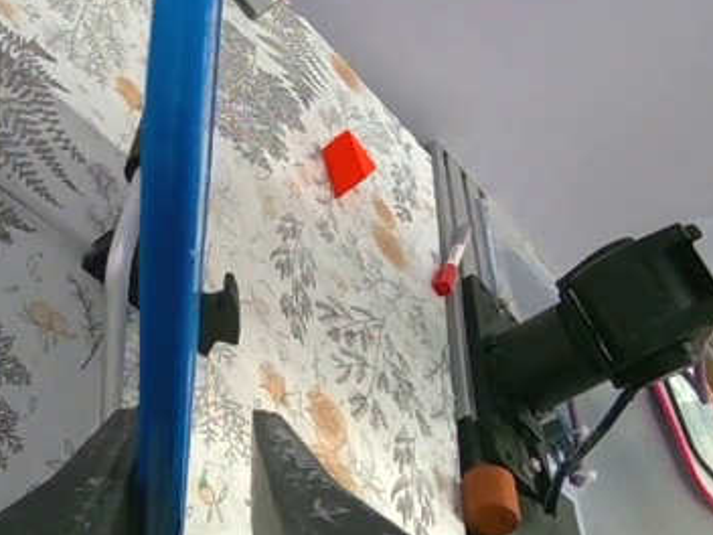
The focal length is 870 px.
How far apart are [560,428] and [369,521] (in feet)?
2.079

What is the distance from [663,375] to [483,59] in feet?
1.243

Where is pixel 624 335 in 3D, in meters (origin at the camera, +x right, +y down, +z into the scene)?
(0.163, 0.043, 0.574)

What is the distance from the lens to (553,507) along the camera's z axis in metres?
0.549

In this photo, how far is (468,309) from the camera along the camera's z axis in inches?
26.24

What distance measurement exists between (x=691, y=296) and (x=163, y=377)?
52.1 cm

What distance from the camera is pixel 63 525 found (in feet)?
0.283

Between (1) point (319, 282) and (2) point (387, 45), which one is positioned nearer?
(1) point (319, 282)

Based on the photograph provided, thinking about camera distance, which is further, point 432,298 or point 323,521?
point 432,298

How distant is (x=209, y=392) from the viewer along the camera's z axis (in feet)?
1.203

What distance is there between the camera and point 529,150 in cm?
90.5

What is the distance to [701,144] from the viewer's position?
0.903m

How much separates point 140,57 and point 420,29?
39.3 centimetres

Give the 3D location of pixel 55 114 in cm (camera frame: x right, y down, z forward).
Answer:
(-13.8, -7.0, 38.7)

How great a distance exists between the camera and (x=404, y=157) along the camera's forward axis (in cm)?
78.2

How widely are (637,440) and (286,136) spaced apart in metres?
0.490

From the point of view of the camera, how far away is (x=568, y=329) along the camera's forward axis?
606mm

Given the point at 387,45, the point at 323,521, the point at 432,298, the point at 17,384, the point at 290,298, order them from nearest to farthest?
the point at 323,521 < the point at 17,384 < the point at 290,298 < the point at 432,298 < the point at 387,45

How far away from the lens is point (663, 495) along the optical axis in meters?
0.845

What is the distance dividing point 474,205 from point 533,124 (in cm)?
9.7

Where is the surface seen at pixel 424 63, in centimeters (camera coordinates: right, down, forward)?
(5.8, -18.9, 84.7)

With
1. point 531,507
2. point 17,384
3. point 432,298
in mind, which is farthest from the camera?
point 432,298

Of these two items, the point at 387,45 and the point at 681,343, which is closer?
the point at 681,343
